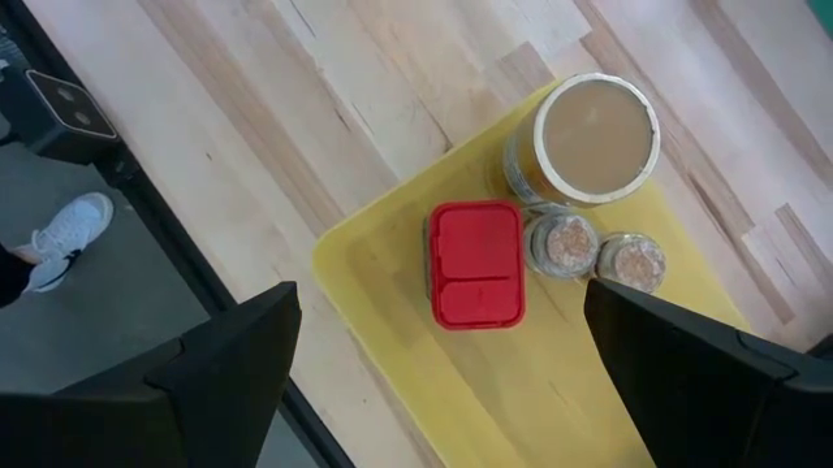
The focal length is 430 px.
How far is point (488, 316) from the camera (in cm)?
21.5
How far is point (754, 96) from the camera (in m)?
0.30
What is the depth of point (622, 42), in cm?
30.2
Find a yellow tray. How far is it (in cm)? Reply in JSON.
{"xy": [392, 261], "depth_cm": 29.6}
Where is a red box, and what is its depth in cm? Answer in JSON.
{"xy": [478, 264], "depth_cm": 21.5}
